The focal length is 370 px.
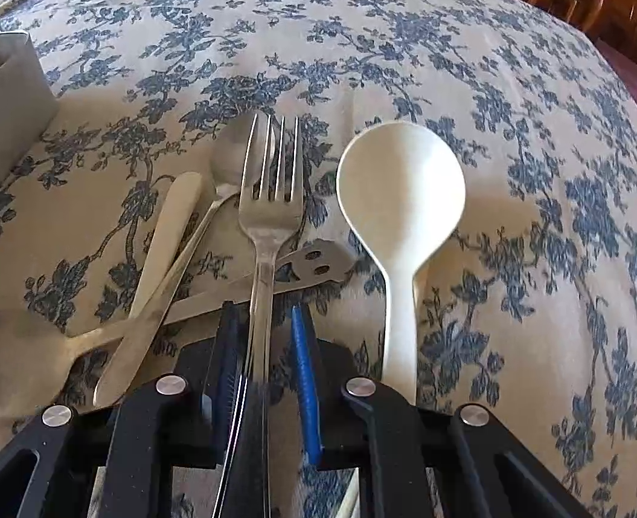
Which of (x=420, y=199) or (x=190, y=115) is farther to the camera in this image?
(x=190, y=115)

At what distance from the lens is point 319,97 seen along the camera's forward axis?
7.96 inches

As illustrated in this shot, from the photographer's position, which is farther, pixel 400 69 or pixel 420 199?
pixel 400 69

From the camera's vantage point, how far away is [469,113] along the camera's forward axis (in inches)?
8.55

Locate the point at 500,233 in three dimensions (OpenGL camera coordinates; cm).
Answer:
(9.2, 1.1, -17.0)

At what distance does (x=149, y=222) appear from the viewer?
0.477 feet

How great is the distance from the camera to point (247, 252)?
14.6 cm

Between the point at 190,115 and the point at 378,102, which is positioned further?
the point at 378,102

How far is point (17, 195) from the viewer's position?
14.2 centimetres

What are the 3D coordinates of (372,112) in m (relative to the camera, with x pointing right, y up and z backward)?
(0.033, 0.083, -0.202)

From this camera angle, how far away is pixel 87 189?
150mm

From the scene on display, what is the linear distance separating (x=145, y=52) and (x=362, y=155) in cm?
18.1

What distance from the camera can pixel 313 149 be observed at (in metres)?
0.179

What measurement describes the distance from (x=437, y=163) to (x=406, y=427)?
0.118 meters

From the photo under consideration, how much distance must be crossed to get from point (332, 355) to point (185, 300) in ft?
0.206

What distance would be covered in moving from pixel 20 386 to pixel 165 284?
72 millimetres

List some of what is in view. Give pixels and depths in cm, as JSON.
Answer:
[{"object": "metal spoon", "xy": [8, 372], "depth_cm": 10.0}, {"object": "white spoon", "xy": [400, 202], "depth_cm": 15.5}]

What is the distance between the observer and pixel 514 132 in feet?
0.709
